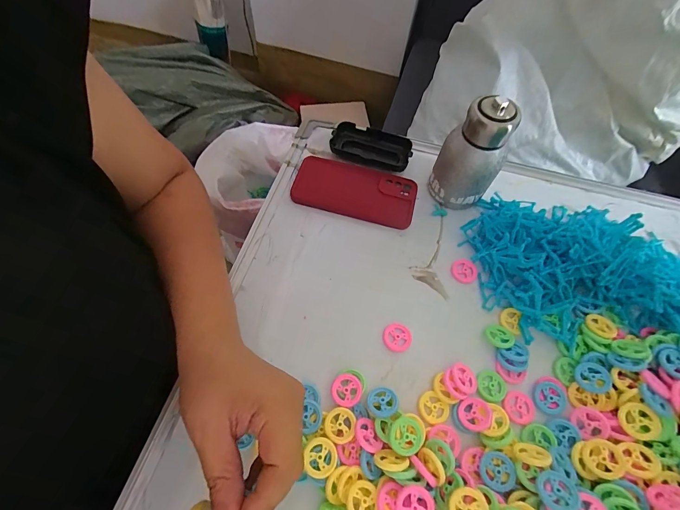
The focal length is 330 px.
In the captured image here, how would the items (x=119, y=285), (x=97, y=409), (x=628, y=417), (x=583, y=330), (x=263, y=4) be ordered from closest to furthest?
(x=628, y=417), (x=583, y=330), (x=97, y=409), (x=119, y=285), (x=263, y=4)

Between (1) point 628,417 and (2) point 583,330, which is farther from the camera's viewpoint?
(2) point 583,330

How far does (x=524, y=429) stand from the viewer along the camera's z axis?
0.316 m

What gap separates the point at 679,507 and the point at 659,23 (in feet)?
1.835

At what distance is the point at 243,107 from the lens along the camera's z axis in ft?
3.369

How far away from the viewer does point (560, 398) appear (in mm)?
324

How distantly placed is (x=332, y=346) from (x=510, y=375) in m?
0.187

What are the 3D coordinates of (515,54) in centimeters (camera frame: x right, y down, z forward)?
(31.4, -35.9, 58.7)

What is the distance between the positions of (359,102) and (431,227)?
2.896ft

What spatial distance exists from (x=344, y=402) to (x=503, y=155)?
31.3 cm

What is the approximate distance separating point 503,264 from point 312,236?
22.7 centimetres

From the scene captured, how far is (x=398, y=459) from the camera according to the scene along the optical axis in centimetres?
28.4

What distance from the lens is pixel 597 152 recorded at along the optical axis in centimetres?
61.4

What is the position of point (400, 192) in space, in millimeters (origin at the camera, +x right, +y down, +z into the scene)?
(81, -83, 433)

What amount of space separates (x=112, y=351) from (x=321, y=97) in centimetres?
102.8

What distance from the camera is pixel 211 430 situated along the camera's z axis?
0.664 ft

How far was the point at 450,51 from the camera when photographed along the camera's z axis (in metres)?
0.687

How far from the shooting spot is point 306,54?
1.094 metres

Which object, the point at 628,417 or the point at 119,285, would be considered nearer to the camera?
the point at 628,417

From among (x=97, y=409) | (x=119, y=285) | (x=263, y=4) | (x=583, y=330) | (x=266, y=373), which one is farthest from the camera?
(x=263, y=4)

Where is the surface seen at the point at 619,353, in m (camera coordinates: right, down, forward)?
(0.281, 0.099, 0.329)

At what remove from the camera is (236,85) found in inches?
41.49

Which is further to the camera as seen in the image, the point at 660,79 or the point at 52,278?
the point at 660,79
